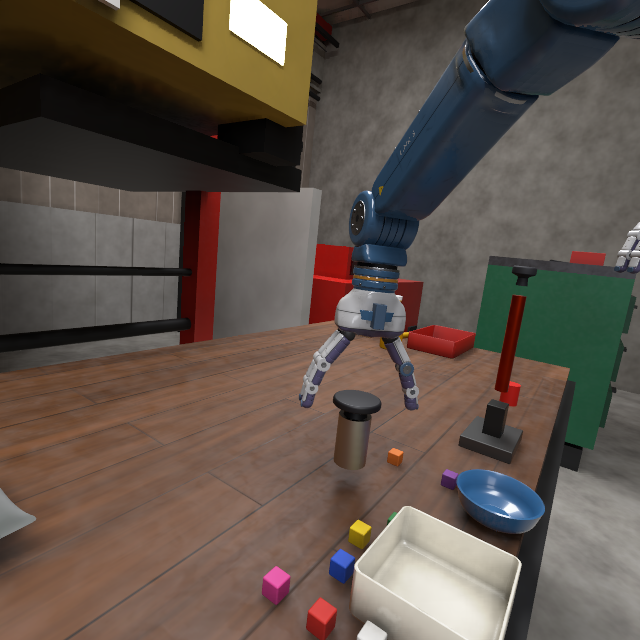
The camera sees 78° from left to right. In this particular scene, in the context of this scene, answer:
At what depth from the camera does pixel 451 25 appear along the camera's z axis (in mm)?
5199

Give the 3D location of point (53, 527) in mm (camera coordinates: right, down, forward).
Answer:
(-328, 255, 481)

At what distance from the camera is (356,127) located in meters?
6.125

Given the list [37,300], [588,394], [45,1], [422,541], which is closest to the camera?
[422,541]

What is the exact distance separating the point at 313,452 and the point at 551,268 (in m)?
2.348

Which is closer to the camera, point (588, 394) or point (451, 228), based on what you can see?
point (588, 394)

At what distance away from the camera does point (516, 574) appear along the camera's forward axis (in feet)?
1.350

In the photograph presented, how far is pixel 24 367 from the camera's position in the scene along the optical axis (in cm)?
326.9

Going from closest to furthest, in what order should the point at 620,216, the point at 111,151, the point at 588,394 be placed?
the point at 111,151 < the point at 588,394 < the point at 620,216

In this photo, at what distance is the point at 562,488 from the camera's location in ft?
7.491

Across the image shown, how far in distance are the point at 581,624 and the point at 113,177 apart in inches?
130.65

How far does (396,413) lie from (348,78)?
6.566 meters

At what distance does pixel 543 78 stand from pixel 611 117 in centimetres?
548.3

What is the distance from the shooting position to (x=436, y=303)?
18.481 ft

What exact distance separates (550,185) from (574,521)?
13.381 ft

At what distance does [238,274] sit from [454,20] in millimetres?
4603

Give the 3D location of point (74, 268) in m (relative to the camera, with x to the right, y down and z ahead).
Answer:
(-1.440, -0.302, 2.291)

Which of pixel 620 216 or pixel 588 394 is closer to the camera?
pixel 588 394

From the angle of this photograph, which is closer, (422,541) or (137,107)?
(422,541)

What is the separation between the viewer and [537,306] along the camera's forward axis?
2525 mm

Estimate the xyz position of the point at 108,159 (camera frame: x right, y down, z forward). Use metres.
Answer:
(-1.051, -0.798, 1.941)

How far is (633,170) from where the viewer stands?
4259mm

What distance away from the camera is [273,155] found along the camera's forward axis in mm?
1923
